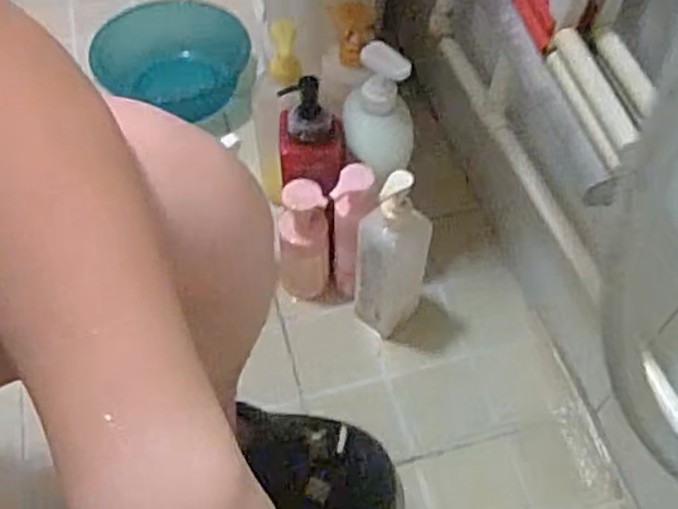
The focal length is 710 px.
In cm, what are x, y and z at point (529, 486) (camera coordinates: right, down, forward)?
(20.0, 24.3, 74.8)

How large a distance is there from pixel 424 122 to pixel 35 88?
68.1 centimetres

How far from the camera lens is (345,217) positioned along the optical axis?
745mm

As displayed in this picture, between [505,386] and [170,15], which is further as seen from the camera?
[170,15]

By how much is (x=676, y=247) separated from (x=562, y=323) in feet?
0.873

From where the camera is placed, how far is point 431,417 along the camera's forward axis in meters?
0.792

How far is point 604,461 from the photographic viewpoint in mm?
755

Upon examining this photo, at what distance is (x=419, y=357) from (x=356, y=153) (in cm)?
25.1

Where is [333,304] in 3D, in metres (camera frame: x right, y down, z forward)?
(-0.007, 0.060, 0.865)

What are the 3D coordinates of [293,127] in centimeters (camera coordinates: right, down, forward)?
(-4.7, -12.9, 72.8)

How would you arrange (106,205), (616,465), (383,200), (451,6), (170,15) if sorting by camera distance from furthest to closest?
(170,15) → (451,6) → (616,465) → (383,200) → (106,205)

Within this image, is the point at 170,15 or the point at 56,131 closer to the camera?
the point at 56,131

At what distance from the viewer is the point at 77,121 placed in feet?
0.924

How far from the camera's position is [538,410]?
78.4 centimetres

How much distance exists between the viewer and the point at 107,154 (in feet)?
0.931

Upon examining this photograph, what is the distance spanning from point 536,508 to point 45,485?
1.718 ft

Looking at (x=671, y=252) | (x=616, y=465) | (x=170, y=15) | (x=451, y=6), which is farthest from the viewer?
(x=170, y=15)

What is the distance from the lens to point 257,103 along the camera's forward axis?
835 millimetres

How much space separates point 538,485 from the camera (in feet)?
2.455

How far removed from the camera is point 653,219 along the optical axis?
57.6 centimetres

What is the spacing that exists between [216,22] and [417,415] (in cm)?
63.2

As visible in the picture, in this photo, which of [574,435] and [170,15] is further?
[170,15]

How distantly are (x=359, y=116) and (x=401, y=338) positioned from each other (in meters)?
0.266
